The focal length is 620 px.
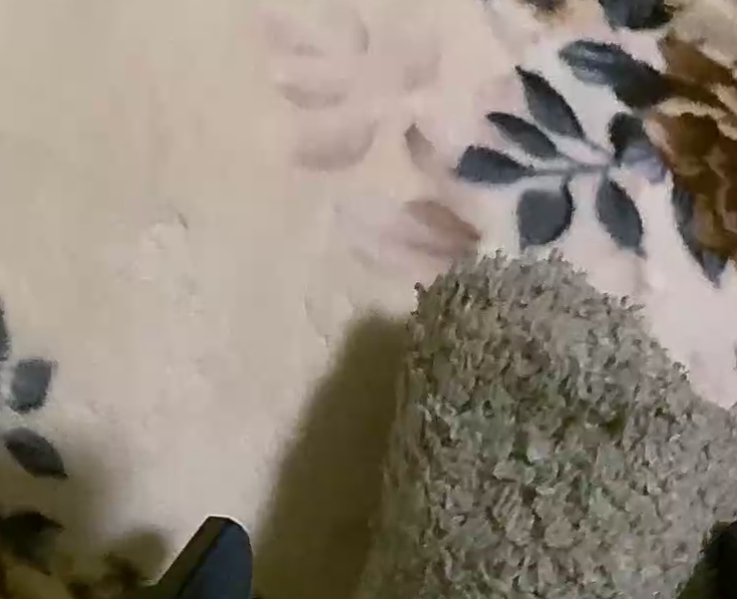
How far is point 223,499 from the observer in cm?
15.6

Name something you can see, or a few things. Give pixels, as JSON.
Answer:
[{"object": "grey fluffy pants", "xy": [556, 519]}]

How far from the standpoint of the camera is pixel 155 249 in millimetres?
163

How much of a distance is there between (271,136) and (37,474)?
0.384 feet

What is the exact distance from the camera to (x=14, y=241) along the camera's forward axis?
0.506ft

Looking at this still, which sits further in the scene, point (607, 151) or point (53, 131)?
point (607, 151)

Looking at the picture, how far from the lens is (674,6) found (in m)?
0.227

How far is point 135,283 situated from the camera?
0.526ft

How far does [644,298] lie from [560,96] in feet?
0.260

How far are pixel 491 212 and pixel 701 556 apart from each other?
121 millimetres

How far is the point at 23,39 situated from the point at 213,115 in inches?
3.01

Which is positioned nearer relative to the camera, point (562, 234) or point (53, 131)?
point (53, 131)

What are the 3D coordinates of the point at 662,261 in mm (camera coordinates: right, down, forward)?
(103, -15, 199)

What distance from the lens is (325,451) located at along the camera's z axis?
165 millimetres

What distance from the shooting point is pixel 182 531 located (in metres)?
0.152

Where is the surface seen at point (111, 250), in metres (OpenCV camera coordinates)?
(-0.072, -0.014, 0.160)

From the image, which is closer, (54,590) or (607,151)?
(54,590)

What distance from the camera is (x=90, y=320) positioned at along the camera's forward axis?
0.156 m
